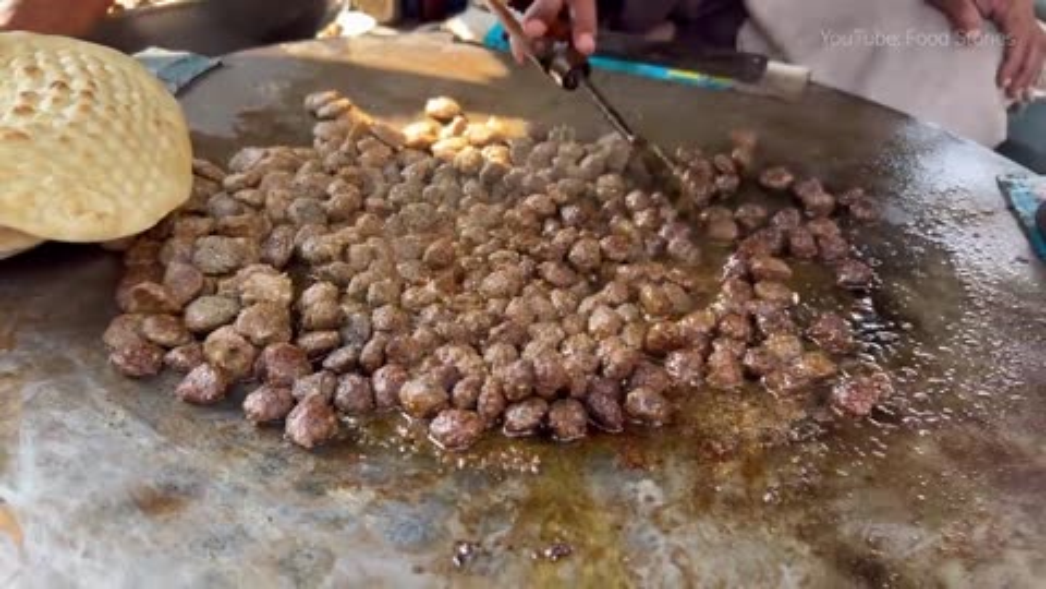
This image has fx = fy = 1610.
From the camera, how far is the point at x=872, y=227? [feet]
5.4 feet

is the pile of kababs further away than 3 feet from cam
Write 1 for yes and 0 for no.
1

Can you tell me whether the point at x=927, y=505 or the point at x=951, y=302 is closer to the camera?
The point at x=927, y=505

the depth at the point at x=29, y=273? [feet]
4.8 feet

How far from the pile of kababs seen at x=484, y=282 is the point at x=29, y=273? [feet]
1.4 feet

